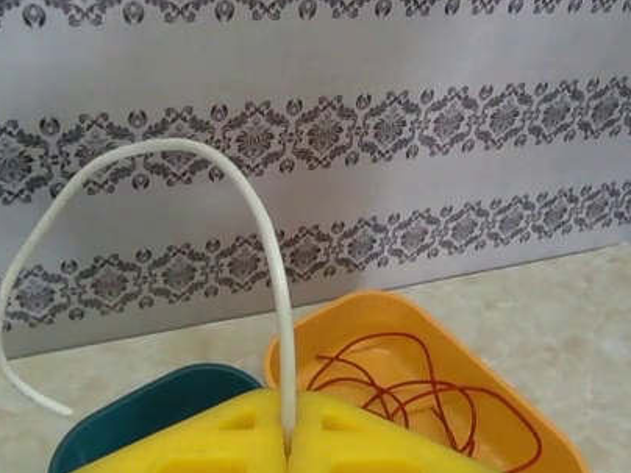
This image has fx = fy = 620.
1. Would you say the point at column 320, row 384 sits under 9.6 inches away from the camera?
no
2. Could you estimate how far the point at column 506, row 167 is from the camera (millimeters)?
611 millimeters
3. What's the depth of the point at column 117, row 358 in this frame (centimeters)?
55 centimeters
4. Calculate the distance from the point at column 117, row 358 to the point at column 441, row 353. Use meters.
0.29 meters
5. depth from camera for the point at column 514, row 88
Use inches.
21 inches
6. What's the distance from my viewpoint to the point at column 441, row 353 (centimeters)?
55 centimeters
